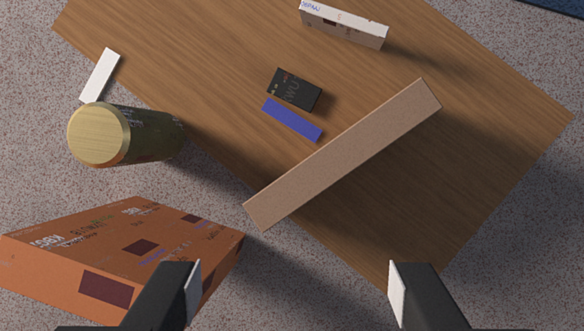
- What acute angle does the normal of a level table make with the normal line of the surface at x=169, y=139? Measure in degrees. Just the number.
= 90
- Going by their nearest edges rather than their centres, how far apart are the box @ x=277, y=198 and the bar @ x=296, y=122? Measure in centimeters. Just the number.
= 0.8
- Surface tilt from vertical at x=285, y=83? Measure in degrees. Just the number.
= 90
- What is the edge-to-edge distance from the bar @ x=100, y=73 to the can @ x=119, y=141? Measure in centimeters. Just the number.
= 5.7
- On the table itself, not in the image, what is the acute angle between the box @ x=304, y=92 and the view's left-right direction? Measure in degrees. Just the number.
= 26
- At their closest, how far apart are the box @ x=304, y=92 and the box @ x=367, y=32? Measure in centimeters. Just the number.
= 5.1
